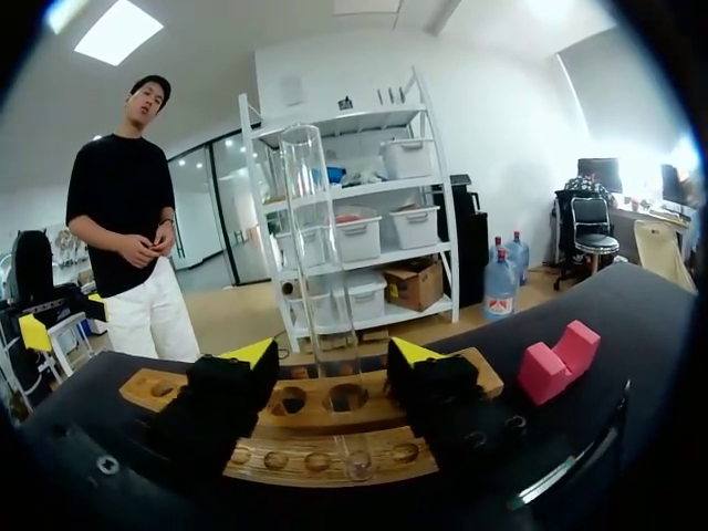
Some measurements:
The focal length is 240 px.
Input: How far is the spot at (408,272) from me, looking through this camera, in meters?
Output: approx. 1.4 m
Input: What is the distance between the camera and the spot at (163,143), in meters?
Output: approx. 2.7 m
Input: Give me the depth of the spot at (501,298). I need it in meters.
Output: approx. 1.3 m
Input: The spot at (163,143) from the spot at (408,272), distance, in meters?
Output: approx. 4.0 m
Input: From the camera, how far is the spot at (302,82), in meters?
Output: approx. 1.5 m
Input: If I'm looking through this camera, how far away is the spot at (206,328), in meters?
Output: approx. 2.1 m
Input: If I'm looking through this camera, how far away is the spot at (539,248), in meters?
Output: approx. 1.8 m
